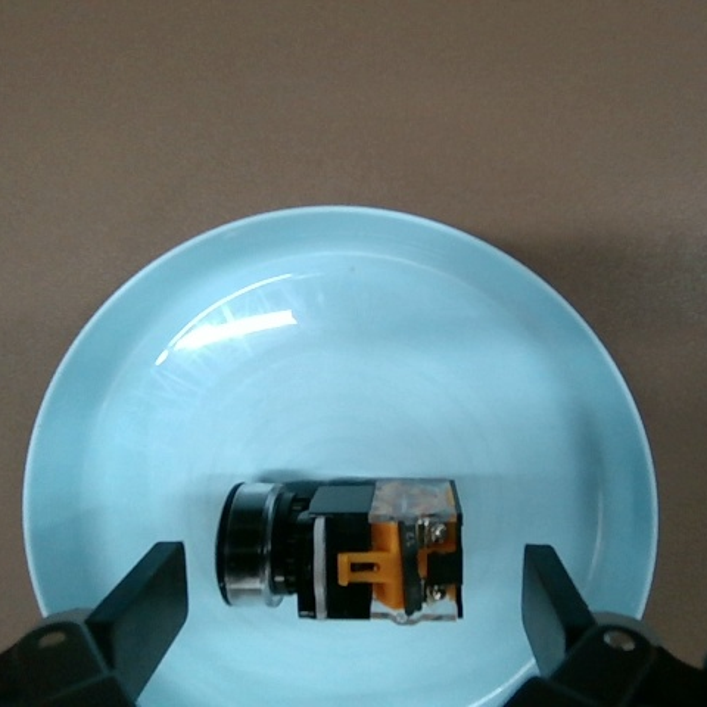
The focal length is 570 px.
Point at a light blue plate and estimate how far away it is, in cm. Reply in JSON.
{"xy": [324, 342], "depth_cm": 17.6}
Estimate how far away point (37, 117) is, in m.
0.176
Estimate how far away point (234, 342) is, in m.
0.177
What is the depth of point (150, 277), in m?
0.163
